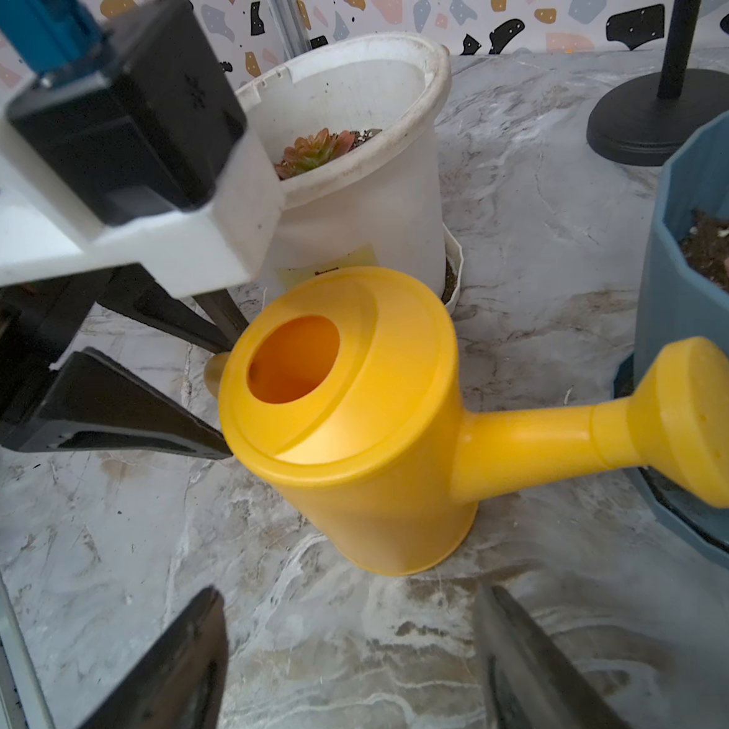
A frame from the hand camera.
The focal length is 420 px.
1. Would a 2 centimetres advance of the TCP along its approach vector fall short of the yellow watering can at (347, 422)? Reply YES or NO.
YES
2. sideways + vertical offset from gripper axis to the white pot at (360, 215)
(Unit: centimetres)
right by 0.2 centimetres, up by 5.8 centimetres
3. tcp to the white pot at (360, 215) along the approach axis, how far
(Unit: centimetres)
16.6 centimetres
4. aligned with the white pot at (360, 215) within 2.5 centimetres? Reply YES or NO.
NO
